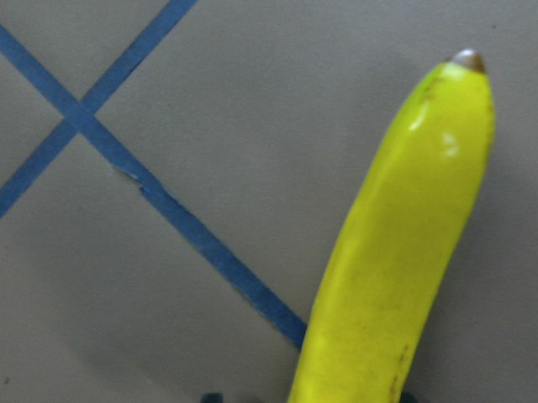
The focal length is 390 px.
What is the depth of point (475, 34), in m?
0.163
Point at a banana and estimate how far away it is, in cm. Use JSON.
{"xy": [406, 220], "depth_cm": 12.8}
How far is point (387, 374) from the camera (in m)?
0.132
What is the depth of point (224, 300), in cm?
16.6
